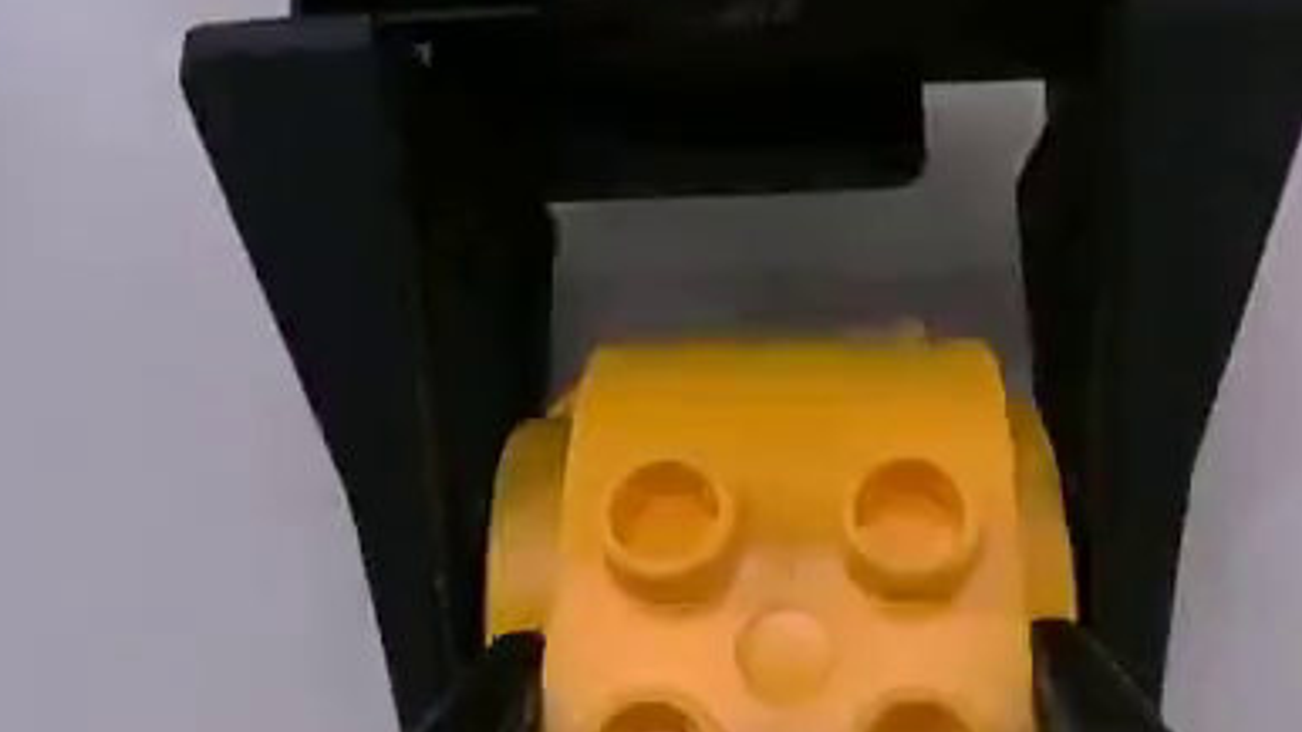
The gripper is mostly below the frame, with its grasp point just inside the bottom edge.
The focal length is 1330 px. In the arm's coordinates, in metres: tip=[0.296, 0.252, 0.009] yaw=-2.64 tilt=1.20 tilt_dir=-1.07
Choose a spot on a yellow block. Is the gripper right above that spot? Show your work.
Yellow block: pixel (784, 554)
Spot straight below the gripper: (802, 702)
Error right in the picture ≈ -0.002 m
Error up in the picture ≈ 0.007 m
Picture right, in the arm's axes = (cos(yaw), sin(yaw)) = (cos(-2.64), sin(-2.64)) = (-0.877, -0.481)
Picture up, in the arm's axes = (-sin(yaw), cos(yaw)) = (0.481, -0.877)
Move = error right · picture right + error up · picture up = -0.002 · (-0.877, -0.481) + 0.007 · (0.481, -0.877) = (0.005, -0.005) m
Target = tip + move = (0.296, 0.252) + (0.005, -0.005) = (0.301, 0.247) m
Distance to move = √(0.005² + (-0.005)²) = 0.007 m
Lined up (within 0.02 m)? 0.007 < 0.02, so yes
